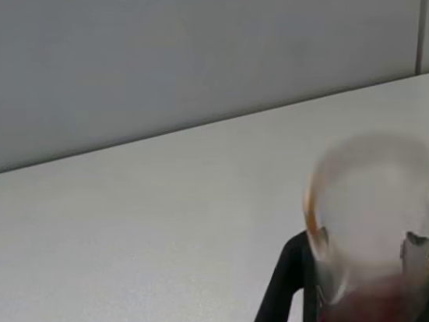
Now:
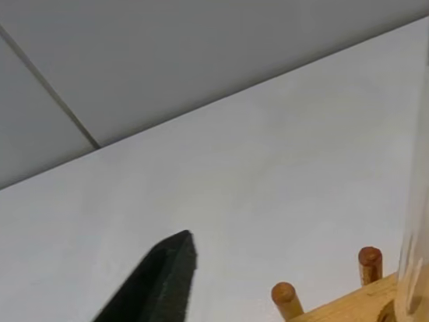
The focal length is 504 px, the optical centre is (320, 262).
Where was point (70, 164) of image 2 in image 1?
[394, 85]
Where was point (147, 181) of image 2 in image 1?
out of view
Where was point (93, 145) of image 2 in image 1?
[417, 69]
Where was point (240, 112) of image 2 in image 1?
out of view
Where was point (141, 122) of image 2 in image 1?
out of view
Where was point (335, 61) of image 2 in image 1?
out of view
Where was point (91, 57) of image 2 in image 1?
out of view
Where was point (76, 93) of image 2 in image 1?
out of view
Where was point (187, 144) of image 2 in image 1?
out of view
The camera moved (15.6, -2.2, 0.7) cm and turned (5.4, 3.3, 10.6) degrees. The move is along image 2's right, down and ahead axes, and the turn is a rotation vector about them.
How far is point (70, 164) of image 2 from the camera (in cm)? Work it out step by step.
In image 1: (394, 85)
Lens distortion: small
Without the rotation = (394, 85) rotated by (-5.4, -3.3, -10.6) degrees = (335, 130)
Disparity in x = 335 - 70 = 265 px
Pixels from centre = 335 - 320 = 15 px
Depth = (focal length * move right - pixels from centre * move ahead) / disparity = (504 * 15.6 - 15 * 0.7) / 265 = (7862.4 - 10.5) / 265 = 7851.9 / 265 = 29.6 cm
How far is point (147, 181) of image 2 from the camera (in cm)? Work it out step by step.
In image 1: out of view, so can't triangulate
Depth by eye ~ 28.2 cm
